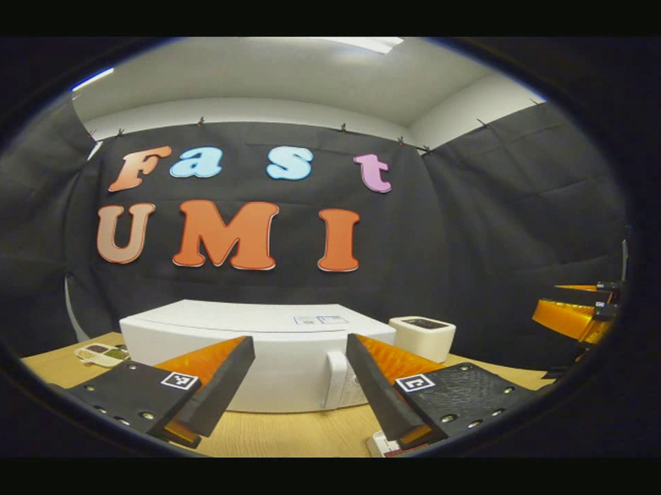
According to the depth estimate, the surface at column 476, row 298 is 63cm from the camera.
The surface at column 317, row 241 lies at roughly 72cm from the camera.
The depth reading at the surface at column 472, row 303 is 63cm.
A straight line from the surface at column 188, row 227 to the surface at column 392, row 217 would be 70cm long.
